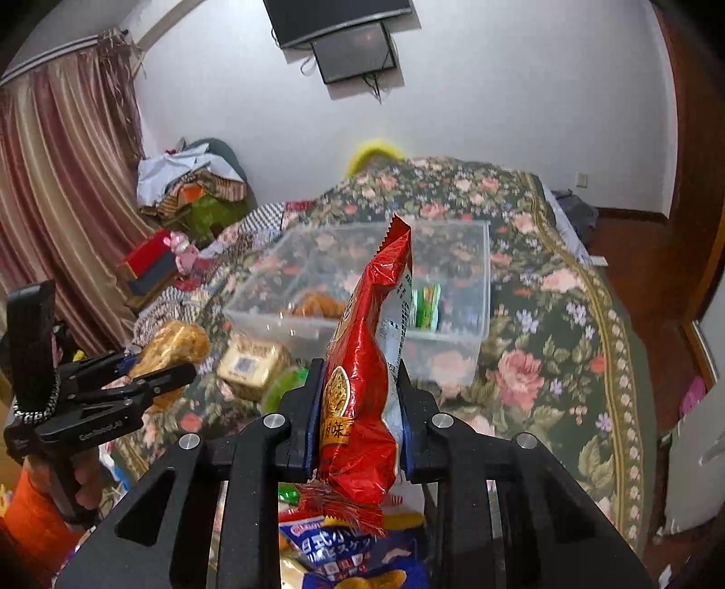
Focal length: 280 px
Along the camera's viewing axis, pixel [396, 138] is 4.5 ft out.
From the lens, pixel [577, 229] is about 3.5 ft away.
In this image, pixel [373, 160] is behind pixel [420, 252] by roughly 3.8 ft.
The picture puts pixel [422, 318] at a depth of 0.9 ft.
